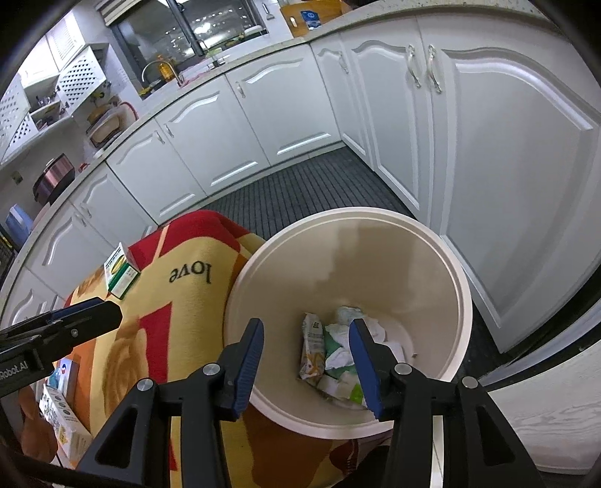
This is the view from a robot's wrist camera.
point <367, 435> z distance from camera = 0.14 metres
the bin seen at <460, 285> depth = 0.19 metres
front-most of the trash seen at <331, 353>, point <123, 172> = the trash seen at <331, 353>
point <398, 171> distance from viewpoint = 0.73 metres
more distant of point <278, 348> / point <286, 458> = point <278, 348>
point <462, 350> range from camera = 0.15 metres
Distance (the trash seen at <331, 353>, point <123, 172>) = 1.55 metres
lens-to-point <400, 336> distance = 0.40 metres
